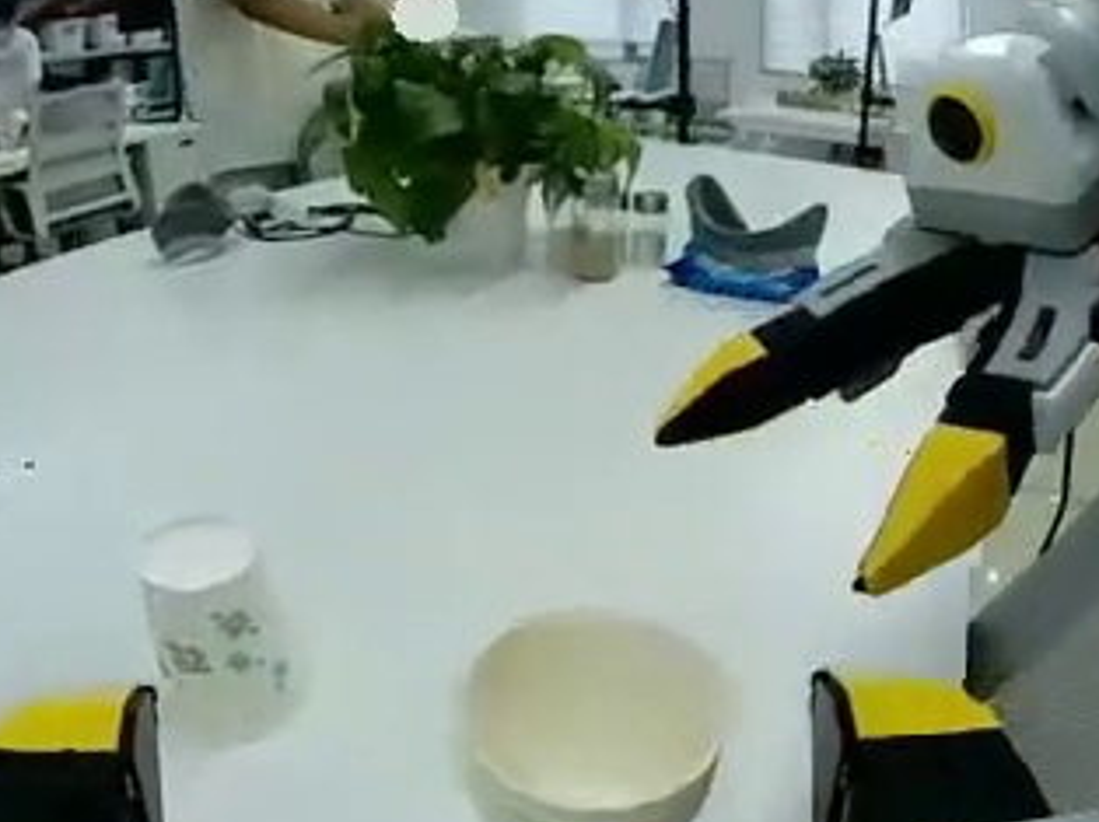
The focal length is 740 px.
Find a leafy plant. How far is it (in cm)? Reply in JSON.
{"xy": [435, 124], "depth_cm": 74.2}
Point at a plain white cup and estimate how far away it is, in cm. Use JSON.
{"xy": [225, 648], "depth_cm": 26.6}
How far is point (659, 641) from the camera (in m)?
0.203
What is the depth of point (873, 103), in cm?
289.6
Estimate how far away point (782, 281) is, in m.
0.773
